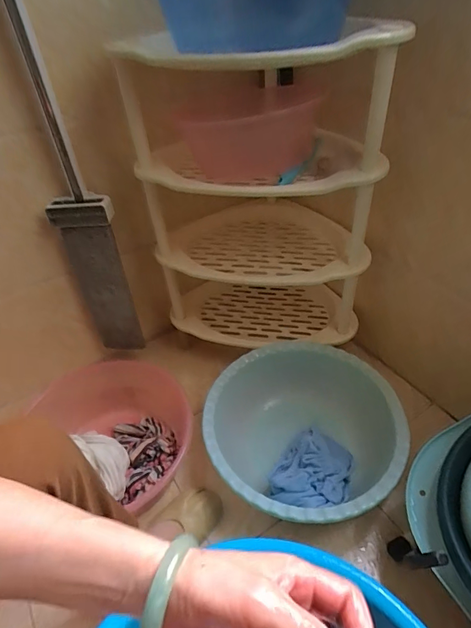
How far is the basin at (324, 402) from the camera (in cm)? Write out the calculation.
Endpoints: (201, 433), (410, 433)
Real size ~ 42.5 cm
Apparent size = 410 - 201 = 209 px
Focal length ~ 390 px
Depth = focal length * real size / apparent size = 390 * 42.5 / 209 = 79.3 cm
